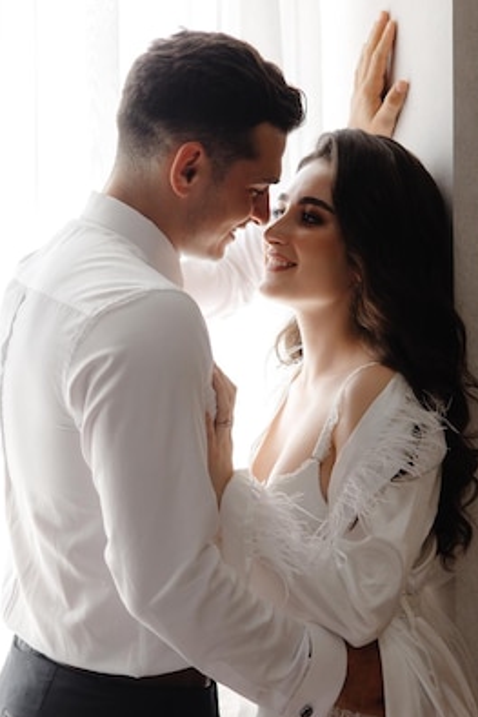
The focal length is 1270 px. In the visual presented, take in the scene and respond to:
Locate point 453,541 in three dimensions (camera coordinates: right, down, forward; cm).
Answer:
(34, 29, 201)

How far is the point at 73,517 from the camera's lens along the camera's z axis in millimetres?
1639

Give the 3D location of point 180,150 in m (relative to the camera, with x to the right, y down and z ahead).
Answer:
(-0.08, -0.28, 1.71)

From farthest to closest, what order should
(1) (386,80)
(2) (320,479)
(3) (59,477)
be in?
(1) (386,80)
(2) (320,479)
(3) (59,477)

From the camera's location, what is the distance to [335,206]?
2.01 m

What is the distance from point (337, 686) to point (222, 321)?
2.66ft

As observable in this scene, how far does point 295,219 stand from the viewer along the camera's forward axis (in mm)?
2038

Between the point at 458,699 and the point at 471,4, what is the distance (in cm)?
107

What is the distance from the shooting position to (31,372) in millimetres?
1628

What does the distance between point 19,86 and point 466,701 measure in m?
1.26

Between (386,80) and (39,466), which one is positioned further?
(386,80)

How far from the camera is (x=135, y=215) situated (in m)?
1.73

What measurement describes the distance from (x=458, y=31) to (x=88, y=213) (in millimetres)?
676

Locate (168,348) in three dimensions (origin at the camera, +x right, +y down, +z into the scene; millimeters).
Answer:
(-83, -12, 1498)

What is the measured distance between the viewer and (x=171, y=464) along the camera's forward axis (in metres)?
1.50

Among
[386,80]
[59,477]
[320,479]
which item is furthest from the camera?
[386,80]

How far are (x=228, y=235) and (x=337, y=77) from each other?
0.80 m

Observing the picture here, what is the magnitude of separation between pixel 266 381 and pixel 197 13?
68 cm

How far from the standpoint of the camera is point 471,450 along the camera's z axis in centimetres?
201

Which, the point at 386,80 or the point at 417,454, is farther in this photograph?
the point at 386,80

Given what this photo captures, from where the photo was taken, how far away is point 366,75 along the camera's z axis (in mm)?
2276

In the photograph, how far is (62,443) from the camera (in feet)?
5.28
